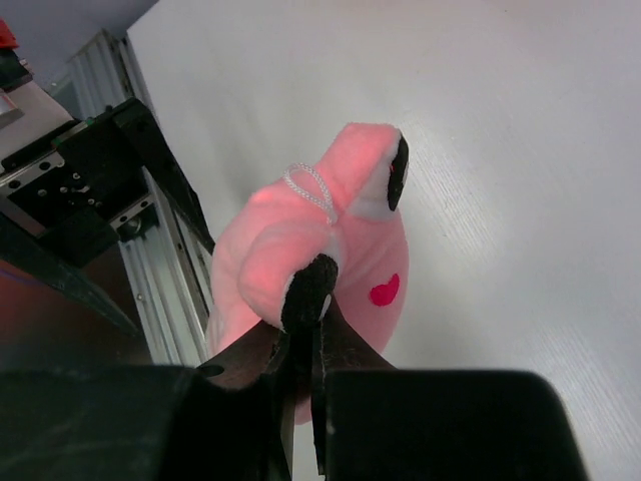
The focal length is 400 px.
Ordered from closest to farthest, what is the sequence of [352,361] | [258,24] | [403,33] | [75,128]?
1. [352,361]
2. [75,128]
3. [403,33]
4. [258,24]

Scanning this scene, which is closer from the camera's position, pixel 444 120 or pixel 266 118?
pixel 444 120

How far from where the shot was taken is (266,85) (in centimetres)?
52.0

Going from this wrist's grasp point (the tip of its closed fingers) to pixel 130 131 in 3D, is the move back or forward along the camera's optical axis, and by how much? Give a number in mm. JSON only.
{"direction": "forward", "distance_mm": 106}

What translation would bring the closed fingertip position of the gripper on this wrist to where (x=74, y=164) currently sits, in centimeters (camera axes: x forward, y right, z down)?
(10.5, -15.5, -7.0)

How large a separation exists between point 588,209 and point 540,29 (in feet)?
0.627

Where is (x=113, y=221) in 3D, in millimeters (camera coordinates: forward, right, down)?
(313, -166, -17)

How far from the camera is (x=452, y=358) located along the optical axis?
1.247ft

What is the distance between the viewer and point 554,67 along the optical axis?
385 mm

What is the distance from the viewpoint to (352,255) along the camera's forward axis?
0.461 feet

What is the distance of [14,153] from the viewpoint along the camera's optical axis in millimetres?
240

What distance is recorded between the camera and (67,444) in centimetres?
3.0

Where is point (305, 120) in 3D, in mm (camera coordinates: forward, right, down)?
(488, -20, -151)

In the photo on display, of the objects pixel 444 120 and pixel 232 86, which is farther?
pixel 232 86

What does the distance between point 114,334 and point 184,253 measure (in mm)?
156

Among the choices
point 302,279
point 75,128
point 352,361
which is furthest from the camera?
point 75,128

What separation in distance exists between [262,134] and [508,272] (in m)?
0.333

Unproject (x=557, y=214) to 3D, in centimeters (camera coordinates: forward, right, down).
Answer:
(36.4, 21.8, -2.6)

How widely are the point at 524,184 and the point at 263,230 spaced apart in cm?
33.7

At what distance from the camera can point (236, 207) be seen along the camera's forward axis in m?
0.509

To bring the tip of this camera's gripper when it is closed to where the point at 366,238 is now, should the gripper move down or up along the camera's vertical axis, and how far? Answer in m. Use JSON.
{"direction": "up", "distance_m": 0.021}

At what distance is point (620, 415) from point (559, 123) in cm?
26.2

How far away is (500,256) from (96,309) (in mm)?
344

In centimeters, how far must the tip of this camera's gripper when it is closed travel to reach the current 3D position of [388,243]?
3.7

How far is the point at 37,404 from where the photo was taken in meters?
0.032

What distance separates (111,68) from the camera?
65.0 cm

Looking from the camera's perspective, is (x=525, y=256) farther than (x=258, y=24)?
No
